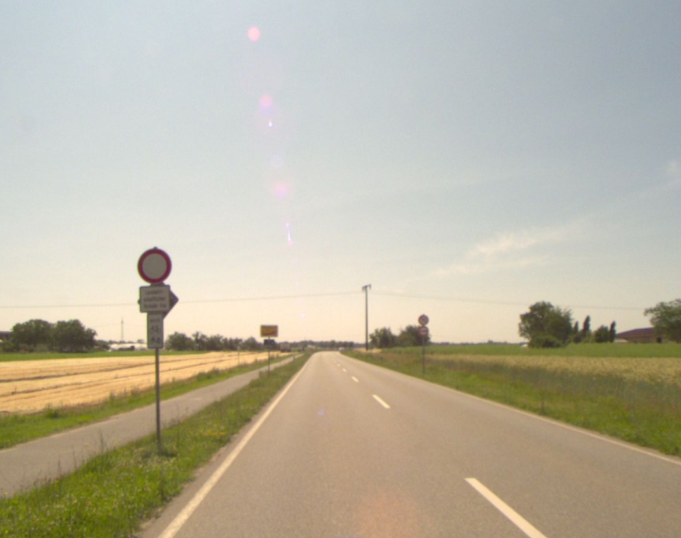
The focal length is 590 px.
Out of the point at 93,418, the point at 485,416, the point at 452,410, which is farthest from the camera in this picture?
the point at 93,418

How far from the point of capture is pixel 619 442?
33.1ft

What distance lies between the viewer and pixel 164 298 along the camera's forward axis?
9.65m

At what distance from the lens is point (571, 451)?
367 inches

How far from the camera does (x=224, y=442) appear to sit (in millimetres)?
9406

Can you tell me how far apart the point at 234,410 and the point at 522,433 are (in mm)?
7329

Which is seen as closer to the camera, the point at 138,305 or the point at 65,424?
the point at 138,305

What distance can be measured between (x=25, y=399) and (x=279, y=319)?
13.9m

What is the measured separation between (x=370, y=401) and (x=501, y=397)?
389cm

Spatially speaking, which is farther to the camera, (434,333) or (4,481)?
(434,333)

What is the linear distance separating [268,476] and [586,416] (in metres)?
8.38

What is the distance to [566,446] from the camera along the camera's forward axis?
9682 millimetres

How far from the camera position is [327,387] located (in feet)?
77.2

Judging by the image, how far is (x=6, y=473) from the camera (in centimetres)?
895

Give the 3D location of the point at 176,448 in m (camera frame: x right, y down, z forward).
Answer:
(-2.57, 2.78, 8.80)

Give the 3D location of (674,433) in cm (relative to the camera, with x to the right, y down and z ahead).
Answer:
(596, 296, 1063)

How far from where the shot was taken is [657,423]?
473 inches

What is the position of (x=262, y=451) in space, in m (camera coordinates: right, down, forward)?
(-1.29, 2.93, 9.22)

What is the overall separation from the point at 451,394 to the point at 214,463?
13.0 meters

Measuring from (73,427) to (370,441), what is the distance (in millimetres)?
8826

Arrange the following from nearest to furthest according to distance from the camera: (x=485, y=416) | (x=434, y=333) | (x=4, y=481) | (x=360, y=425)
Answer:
(x=4, y=481), (x=360, y=425), (x=485, y=416), (x=434, y=333)

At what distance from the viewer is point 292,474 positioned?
7440 mm

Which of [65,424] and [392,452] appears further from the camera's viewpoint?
[65,424]
